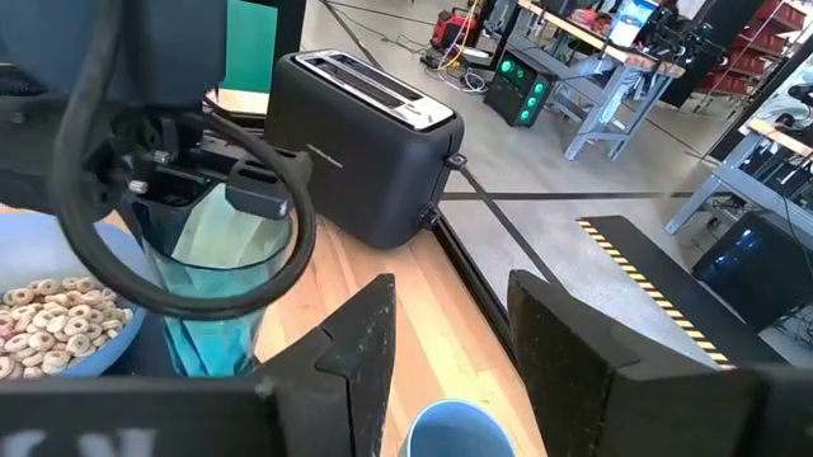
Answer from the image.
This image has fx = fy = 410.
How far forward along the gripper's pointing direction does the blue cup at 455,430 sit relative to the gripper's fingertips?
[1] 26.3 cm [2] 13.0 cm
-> [2]
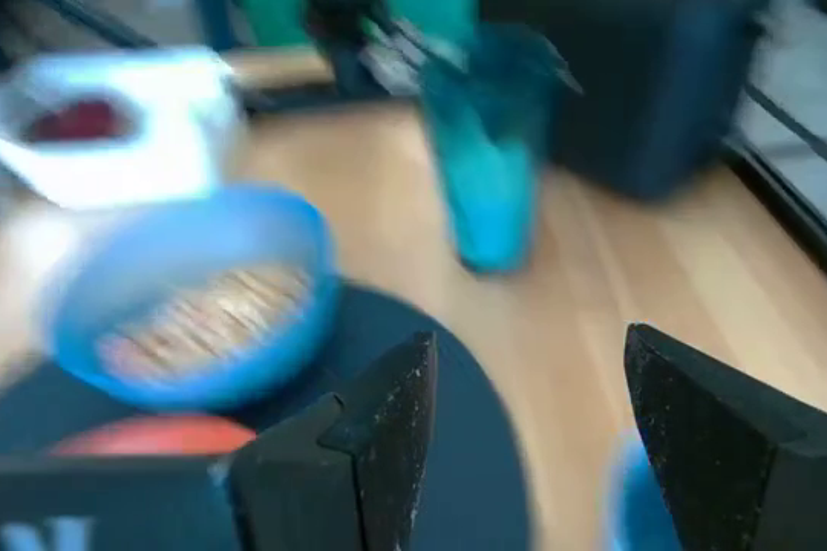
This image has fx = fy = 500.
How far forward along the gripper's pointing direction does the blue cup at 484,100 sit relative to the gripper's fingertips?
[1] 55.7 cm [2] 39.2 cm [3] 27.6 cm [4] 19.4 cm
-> [4]
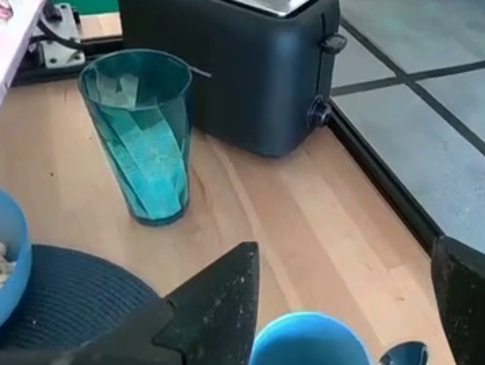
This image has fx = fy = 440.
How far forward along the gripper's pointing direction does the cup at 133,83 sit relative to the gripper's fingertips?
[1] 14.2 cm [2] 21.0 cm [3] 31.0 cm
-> [3]
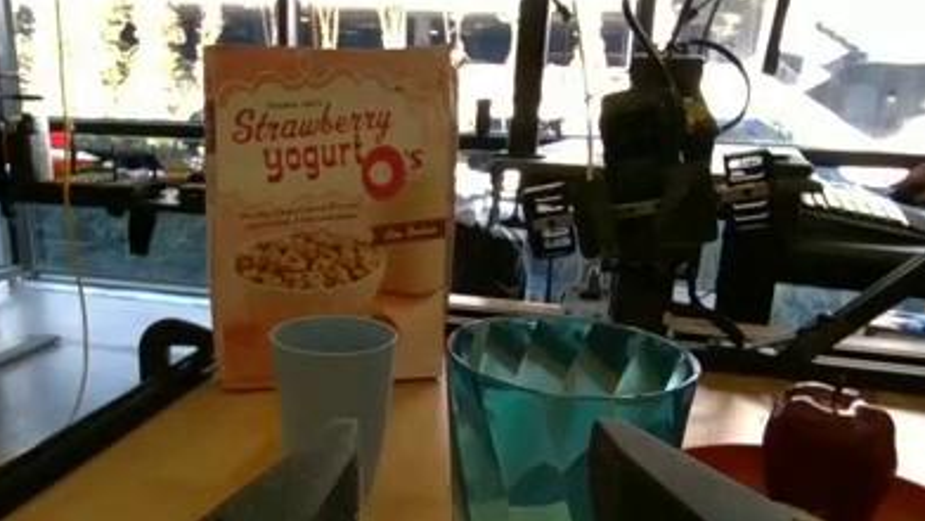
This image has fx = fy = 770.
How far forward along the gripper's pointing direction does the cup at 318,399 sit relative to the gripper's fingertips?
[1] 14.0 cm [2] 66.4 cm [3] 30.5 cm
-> [3]
